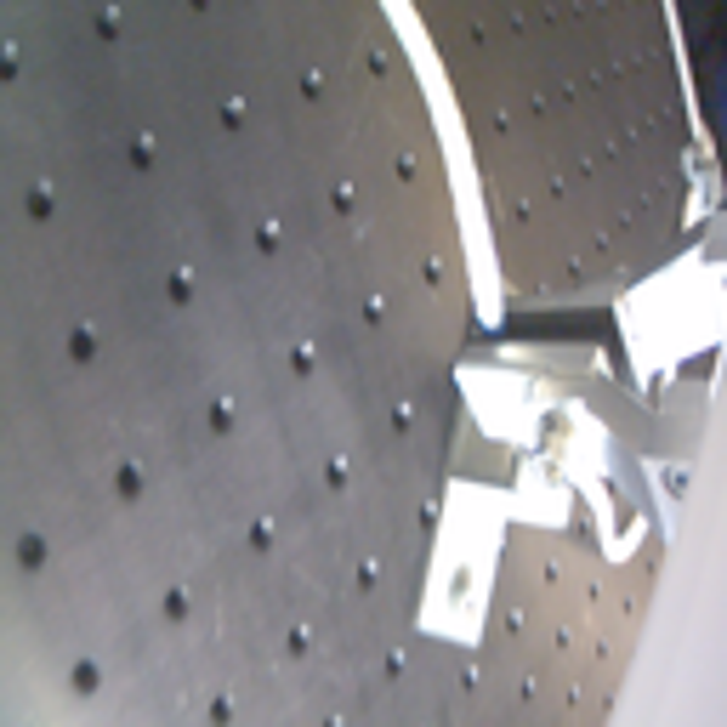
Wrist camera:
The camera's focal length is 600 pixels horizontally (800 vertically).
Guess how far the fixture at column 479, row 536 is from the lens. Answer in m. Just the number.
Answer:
0.185
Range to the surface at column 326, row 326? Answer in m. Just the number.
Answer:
0.156
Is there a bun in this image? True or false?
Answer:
false
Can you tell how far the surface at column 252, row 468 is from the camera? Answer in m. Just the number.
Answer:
0.142
